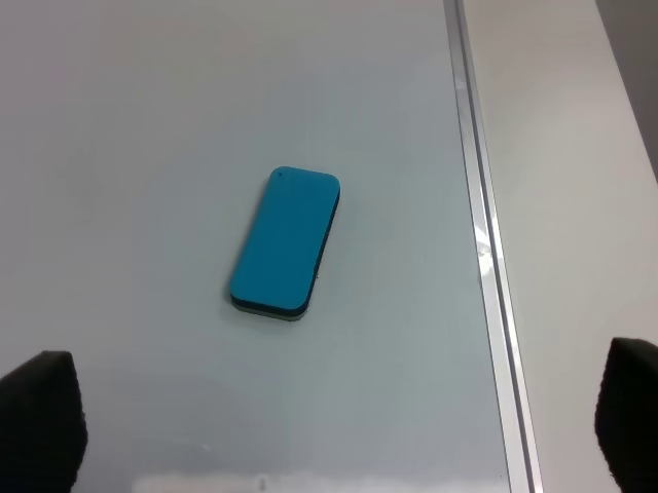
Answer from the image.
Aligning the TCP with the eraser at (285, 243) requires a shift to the left.
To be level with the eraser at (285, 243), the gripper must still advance 27.6 cm.
